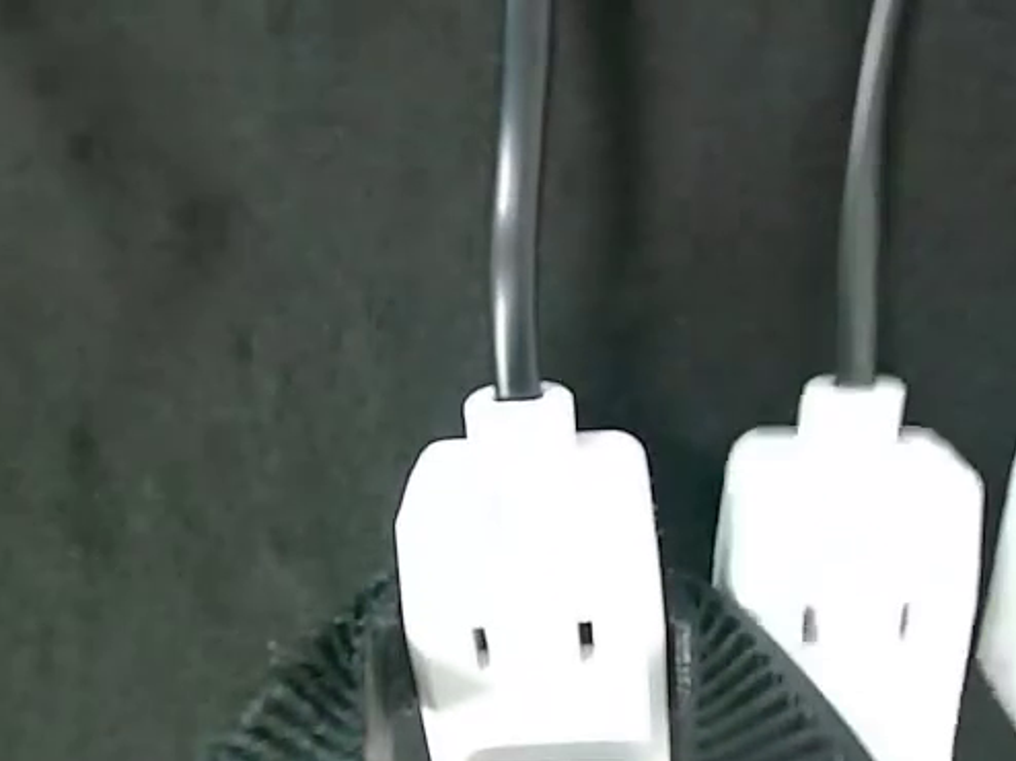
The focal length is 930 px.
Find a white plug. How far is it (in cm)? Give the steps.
Position in the image: (525, 525)
Opposite edges: (420, 696), (664, 674)
Size in the image = sqrt((664 - 420)**2 + (696 - 674)**2) = 245 px
Actual size ~ 2.9 cm
Distance from the camera = focal length * actual size / size in the image = 930 * 2.9 / 245 = 11.0 cm
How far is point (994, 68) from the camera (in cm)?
11.2
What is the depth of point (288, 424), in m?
0.121
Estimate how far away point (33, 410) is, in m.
0.122
